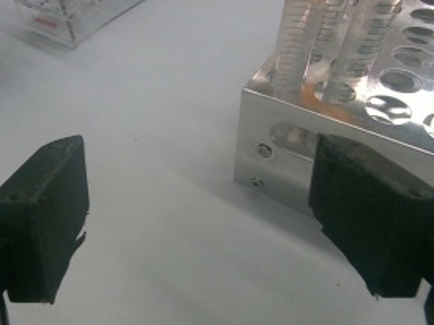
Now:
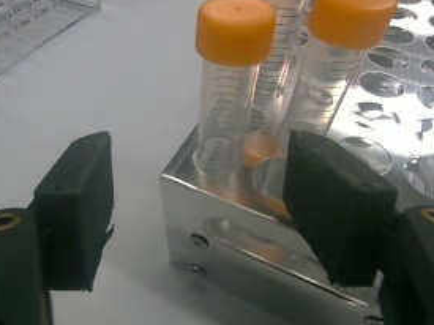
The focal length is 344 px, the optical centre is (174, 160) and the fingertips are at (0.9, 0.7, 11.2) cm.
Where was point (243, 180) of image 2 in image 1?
[307, 93]
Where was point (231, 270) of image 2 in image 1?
[287, 180]
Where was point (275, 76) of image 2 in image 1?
[336, 11]
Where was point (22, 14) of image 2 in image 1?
out of view
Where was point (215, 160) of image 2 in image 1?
[286, 77]
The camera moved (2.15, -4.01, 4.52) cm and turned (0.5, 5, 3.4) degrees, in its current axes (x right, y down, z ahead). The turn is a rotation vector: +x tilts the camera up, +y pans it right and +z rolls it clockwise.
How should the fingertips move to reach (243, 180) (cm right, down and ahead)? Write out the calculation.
In image 1: (307, 93)
Lens distortion: small
Corrected for the turn = (307, 93) rotated by (-0.5, -5, -3.4) degrees = (269, 91)
Shift in y = 91 - 180 = -89 px
Pixels from centre = 91 - 160 = -69 px
Depth = (focal length * move down - pixels from centre * move ahead) / shift = (344 * (-4.01) - (-69) * 4.52) / (-89) = (-1379.44 - (-311.88)) / (-89) = -1067.56 / (-89) = 12.0 cm
Right of the camera = (x - centre x) * depth / focal length = (243 - 174) * 12.0 / 344 = 2.4 cm
Down from the camera = (y - centre y) * depth / focal length = (180 - 160) * 12.0 / 344 = 0.7 cm
From the fingertips = (right, down, depth) - fingertips = (2.4, 0.7, 12.0) - (0.9, 0.7, 11.2) = (1.5, 0.0, 0.8) cm
Is that point where the fingertips would close? maybe
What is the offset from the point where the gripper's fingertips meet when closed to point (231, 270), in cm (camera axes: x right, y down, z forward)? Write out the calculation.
In image 1: (287, 180)
Lens distortion: small
Corrected for the turn = (287, 180) rotated by (-0.5, -5, -3.4) degrees = (256, 177)
Shift in y = 177 - 270 = -93 px
Pixels from centre = 177 - 160 = 17 px
Depth = (focal length * move down - pixels from centre * move ahead) / shift = (344 * (-4.01) - 17 * 4.52) / (-93) = (-1379.44 - 76.84) / (-93) = -1456.28 / (-93) = 15.7 cm
Right of the camera = (x - centre x) * depth / focal length = (231 - 174) * 15.7 / 344 = 2.6 cm
Down from the camera = (y - centre y) * depth / focal length = (270 - 160) * 15.7 / 344 = 5.0 cm
From the fingertips = (right, down, depth) - fingertips = (2.6, 5.0, 15.7) - (0.9, 0.7, 11.2) = (1.7, 4.3, 4.5) cm
Is that point where the fingertips would close? no
